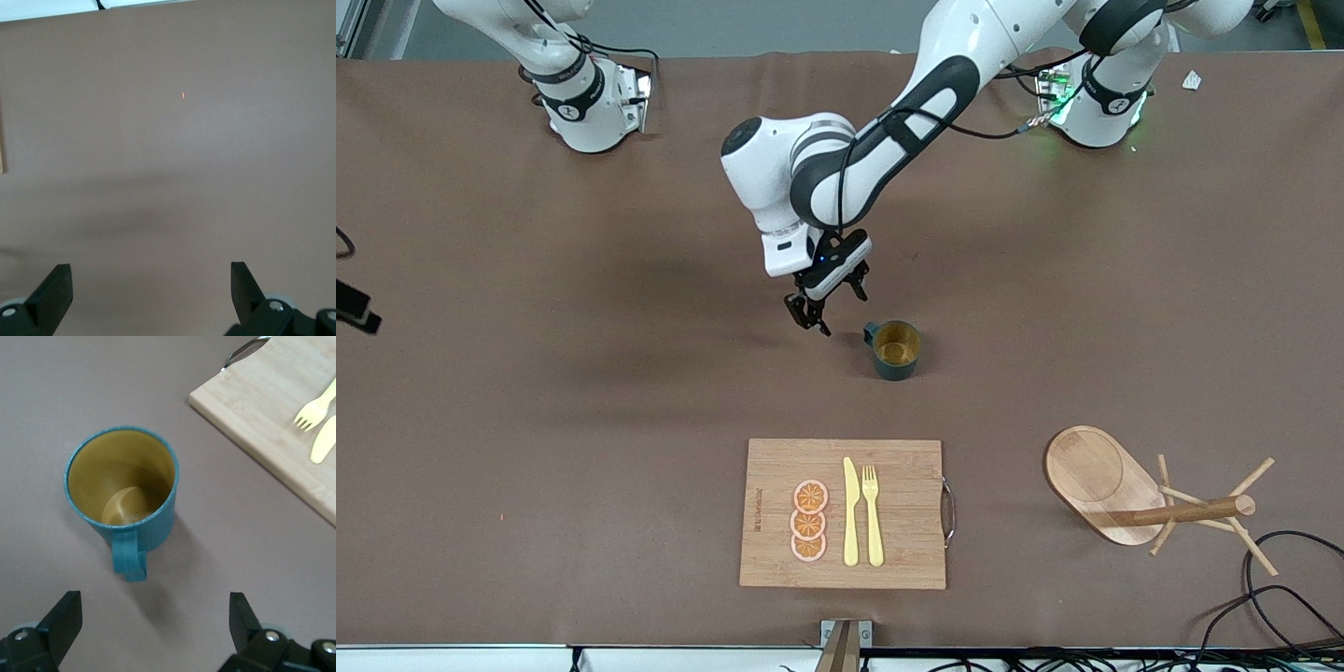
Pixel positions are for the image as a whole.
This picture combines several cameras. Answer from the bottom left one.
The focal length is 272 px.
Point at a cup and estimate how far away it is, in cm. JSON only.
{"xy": [122, 483], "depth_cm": 28.1}
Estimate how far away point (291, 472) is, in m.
0.287
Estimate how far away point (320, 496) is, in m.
0.276
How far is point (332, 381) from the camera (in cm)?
32.9
